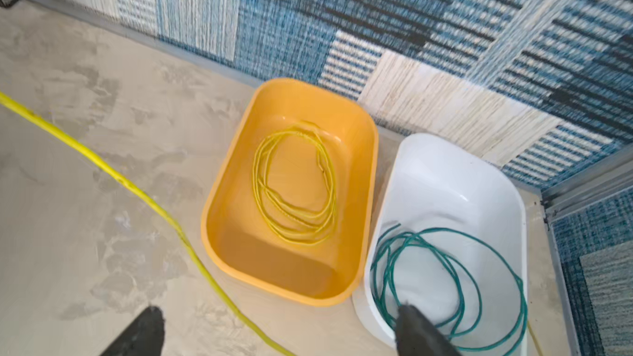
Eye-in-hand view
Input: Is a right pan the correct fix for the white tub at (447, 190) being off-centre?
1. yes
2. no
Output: 1
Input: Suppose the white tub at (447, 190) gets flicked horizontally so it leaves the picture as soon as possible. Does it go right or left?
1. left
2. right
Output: 2
